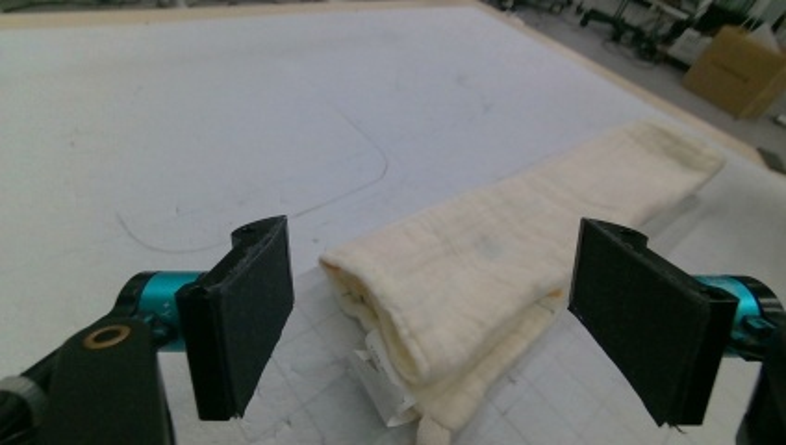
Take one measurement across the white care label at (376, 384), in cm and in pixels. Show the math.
Real span ≈ 1.3 cm
Endpoints: (365, 390), (398, 373)
Span in the image = √((398 − 365)² + (390 − 373)²) = 37 px
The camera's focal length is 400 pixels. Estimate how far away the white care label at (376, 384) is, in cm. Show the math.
Distance = focal length × real span ÷ span in the image = 400 × 1.3 ÷ 37 = 14.1 cm
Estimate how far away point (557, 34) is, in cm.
290.8
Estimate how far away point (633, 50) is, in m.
3.028
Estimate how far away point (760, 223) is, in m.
0.300
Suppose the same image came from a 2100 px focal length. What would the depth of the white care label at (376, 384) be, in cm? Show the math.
Distance = focal length × real span ÷ span in the image = 2100 × 1.3 ÷ 37 = 73.8 cm
